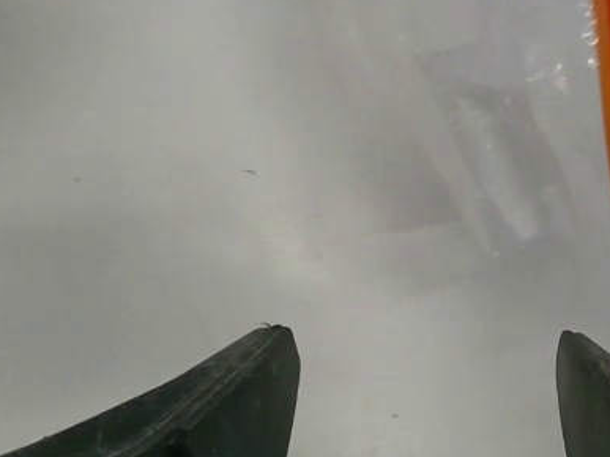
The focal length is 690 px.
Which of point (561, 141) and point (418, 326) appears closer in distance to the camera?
point (418, 326)

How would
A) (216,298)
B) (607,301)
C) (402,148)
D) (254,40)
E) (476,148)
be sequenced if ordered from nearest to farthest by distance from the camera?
(216,298), (254,40), (402,148), (476,148), (607,301)

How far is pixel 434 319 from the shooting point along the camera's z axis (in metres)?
0.45

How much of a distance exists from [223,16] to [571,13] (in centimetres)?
40.1

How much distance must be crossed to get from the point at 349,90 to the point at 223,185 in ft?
0.40

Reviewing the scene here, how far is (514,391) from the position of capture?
1.587ft

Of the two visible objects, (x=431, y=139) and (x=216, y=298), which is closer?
(x=216, y=298)

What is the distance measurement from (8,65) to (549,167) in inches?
16.26

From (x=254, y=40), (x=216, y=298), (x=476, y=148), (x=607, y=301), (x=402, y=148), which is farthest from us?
(x=607, y=301)

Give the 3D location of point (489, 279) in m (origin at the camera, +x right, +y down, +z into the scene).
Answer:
(0.137, 0.038, 0.493)

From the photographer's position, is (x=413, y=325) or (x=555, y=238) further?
(x=555, y=238)

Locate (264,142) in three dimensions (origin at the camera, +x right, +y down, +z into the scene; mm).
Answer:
(-21, -49, 409)

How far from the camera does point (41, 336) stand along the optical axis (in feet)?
1.05

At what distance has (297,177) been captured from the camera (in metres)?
0.42

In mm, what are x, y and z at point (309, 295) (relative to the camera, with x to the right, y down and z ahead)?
(4, 39, 403)

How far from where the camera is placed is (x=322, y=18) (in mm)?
459

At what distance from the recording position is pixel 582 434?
0.11 metres

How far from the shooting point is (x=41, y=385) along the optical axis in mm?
316

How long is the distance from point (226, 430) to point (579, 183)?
1.831 feet

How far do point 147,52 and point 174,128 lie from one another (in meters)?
0.04

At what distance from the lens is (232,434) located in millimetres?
110

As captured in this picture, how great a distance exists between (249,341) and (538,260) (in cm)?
44.5

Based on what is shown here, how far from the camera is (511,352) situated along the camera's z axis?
0.49 m
